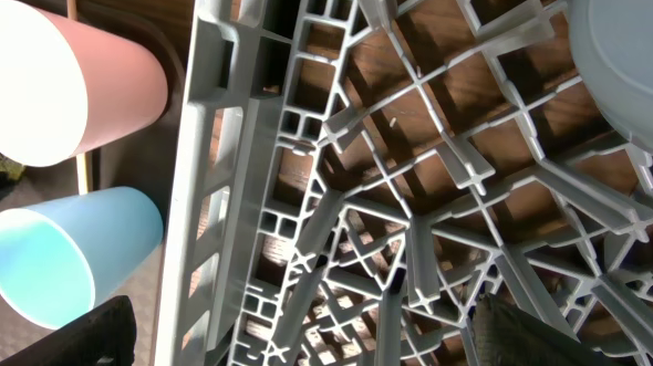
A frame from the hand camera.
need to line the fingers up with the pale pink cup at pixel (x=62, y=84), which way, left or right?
Pretty sure it's left.
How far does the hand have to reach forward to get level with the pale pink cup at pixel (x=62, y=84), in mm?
Something like 101 millimetres.
